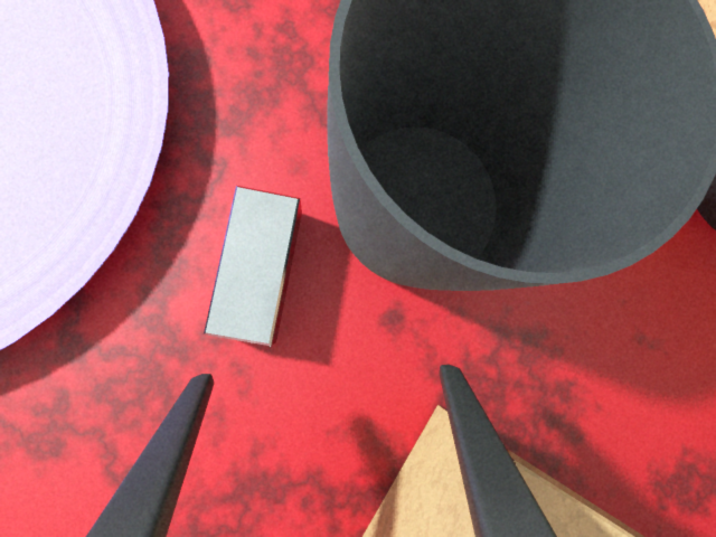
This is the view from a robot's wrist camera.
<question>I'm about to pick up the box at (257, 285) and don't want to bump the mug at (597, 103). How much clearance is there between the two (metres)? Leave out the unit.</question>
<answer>0.011</answer>
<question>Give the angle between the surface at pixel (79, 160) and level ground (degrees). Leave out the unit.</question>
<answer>0</answer>
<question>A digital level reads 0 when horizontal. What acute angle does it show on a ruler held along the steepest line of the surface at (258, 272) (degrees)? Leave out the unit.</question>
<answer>0</answer>
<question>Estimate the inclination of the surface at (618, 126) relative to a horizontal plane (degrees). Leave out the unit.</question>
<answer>88</answer>
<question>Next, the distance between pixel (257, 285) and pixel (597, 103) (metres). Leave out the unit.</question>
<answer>0.115</answer>
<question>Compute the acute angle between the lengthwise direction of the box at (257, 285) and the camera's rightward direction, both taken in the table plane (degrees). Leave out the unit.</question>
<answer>80</answer>
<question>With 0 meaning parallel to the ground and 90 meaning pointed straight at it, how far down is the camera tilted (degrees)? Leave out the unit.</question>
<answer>81</answer>
